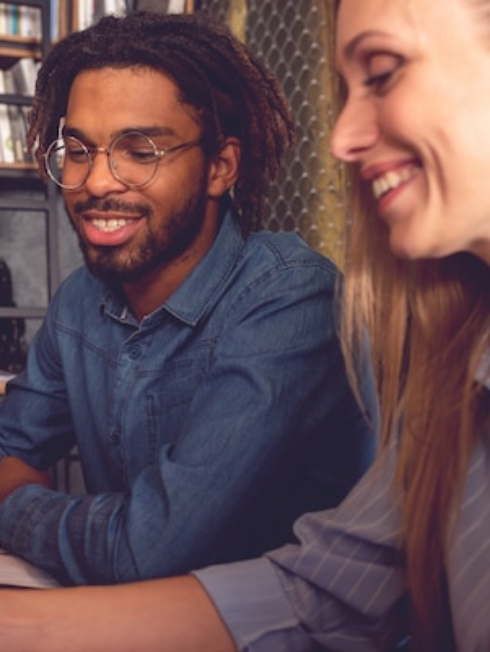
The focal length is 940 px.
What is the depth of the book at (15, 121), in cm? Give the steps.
Edge pixels: (10, 69), (23, 162)
True size ≈ 32.6 cm
Size in pixels = √((23 − 10)² + (162 − 69)²) = 94 px
Depth = focal length × true size ÷ size in pixels = 940 × 32.6 ÷ 94 = 326.0 cm
